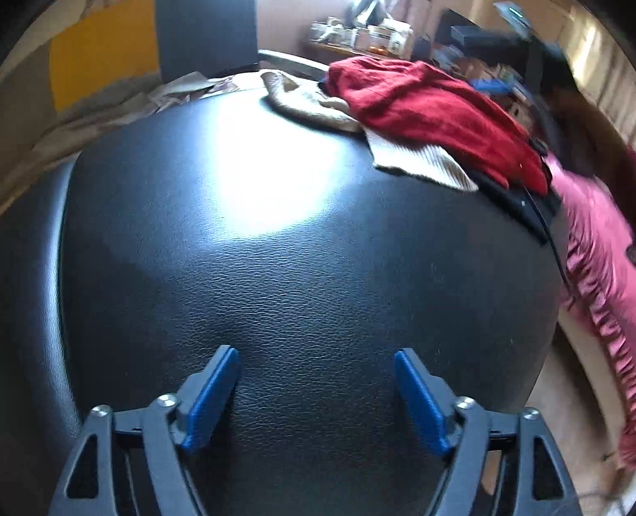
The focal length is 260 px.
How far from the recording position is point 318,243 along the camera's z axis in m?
0.172

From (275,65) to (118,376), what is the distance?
3.142 feet

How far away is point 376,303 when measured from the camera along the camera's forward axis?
15.2 cm

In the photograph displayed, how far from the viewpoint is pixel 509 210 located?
0.827 ft

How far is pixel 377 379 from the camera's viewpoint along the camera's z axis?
123mm

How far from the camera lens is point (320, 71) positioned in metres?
0.580

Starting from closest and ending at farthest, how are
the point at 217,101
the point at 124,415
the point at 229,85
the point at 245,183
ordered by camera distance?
1. the point at 124,415
2. the point at 245,183
3. the point at 217,101
4. the point at 229,85

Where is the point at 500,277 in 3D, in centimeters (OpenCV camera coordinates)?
(16.4, 1.4, 18.5)

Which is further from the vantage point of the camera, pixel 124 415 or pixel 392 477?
pixel 392 477

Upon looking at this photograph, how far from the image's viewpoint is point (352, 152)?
0.828ft

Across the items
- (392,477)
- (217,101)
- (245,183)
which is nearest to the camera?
(392,477)

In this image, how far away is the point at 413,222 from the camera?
0.202 metres

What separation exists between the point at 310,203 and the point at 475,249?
0.152 metres

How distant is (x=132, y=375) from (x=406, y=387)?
0.466 feet

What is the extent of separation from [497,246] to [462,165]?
12.6 cm

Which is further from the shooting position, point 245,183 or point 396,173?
point 396,173

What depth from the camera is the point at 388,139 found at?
27.5 cm

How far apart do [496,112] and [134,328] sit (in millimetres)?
534

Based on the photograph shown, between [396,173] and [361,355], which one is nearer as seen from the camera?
[361,355]

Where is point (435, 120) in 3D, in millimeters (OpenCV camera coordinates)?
(150, -182, 268)

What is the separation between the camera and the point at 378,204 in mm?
208

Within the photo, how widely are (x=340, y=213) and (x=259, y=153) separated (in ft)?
0.352

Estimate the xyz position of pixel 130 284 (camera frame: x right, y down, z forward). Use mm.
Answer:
(-122, 14, 131)
